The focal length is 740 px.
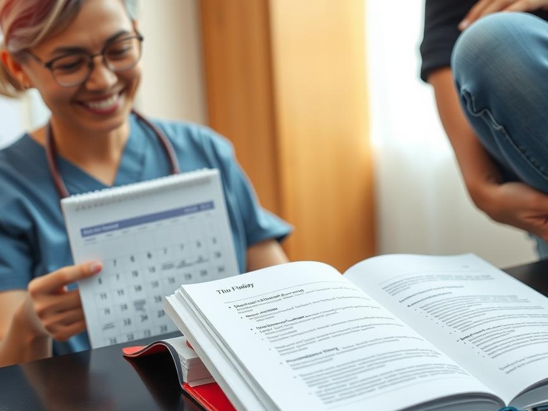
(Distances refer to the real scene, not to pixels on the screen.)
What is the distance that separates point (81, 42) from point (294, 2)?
3.84 feet

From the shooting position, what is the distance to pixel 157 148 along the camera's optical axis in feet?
3.96

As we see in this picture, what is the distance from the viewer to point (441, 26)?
1.04 metres

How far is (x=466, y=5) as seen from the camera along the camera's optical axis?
104 centimetres

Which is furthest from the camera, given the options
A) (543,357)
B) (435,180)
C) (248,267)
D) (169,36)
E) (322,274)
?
(169,36)

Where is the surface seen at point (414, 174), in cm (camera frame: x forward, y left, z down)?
(207, -39, -9)

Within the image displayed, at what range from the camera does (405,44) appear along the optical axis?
2.02 m

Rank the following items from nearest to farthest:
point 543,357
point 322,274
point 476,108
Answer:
point 543,357 < point 322,274 < point 476,108

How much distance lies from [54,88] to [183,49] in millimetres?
1400

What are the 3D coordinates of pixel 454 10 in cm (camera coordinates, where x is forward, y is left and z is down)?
(104, -25, -27)

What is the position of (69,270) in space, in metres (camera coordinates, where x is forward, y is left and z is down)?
(0.83, 0.23, 0.07)

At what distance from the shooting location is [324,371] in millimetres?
487

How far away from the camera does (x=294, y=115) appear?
215cm

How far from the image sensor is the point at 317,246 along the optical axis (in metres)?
2.22

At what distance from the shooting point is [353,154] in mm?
2234

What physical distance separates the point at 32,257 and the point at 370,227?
1378mm

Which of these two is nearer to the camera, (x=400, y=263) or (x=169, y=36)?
(x=400, y=263)

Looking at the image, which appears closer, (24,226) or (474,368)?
(474,368)

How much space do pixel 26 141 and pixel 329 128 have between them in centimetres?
122

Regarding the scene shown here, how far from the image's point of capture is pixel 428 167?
200 cm

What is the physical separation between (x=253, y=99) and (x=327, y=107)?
230mm

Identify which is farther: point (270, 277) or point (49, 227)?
point (49, 227)

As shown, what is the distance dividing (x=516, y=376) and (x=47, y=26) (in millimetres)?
795
